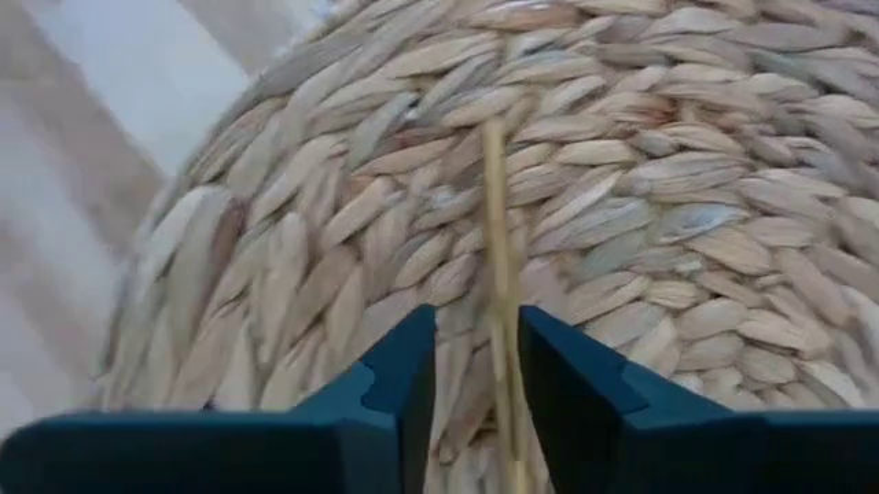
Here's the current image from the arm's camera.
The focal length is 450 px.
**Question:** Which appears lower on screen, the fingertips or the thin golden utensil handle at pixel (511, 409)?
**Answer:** The thin golden utensil handle at pixel (511, 409) is lower in the image.

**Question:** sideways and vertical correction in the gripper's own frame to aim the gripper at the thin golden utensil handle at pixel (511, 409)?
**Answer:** It's 0.4 inches to the right and 1.3 inches down in the gripper's frame.

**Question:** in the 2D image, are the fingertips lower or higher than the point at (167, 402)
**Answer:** In the 2D image, the fingertips appear higher than the point at (167, 402).

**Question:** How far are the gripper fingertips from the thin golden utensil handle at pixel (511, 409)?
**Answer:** I'd put it at 1.5 inches.

